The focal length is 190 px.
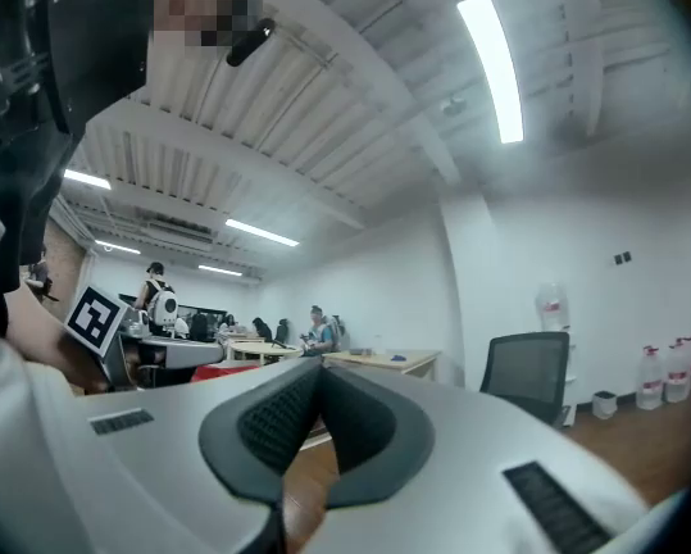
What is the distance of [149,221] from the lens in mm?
2673

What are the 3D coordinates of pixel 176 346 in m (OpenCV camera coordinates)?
(-0.179, 0.080, 0.158)

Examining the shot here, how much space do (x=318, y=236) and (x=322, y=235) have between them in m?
0.13

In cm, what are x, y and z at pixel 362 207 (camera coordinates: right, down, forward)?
(30.0, -118.5, 317.8)

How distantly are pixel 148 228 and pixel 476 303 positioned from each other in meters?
5.57

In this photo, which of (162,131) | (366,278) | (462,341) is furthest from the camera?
(366,278)

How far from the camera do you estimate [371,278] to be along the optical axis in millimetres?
3147

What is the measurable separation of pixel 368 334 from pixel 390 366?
139.3 cm

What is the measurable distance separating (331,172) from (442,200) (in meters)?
1.50

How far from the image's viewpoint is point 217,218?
2.99m

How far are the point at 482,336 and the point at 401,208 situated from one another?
2.07 m

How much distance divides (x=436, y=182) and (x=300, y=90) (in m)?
2.01

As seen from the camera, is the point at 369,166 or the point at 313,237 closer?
the point at 369,166

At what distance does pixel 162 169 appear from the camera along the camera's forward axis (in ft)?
5.69

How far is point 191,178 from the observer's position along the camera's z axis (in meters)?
2.04

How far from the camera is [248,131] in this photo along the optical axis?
155.4 cm

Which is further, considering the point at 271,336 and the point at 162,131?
the point at 271,336

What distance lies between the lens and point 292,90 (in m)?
1.21

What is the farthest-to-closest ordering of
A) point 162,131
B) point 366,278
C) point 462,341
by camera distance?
point 366,278 → point 462,341 → point 162,131

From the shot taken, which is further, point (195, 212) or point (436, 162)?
point (195, 212)

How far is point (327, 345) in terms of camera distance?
2.70 m

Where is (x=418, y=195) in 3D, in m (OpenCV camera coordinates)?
(1.121, -1.200, 2.712)

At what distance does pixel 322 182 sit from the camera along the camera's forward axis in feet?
8.06
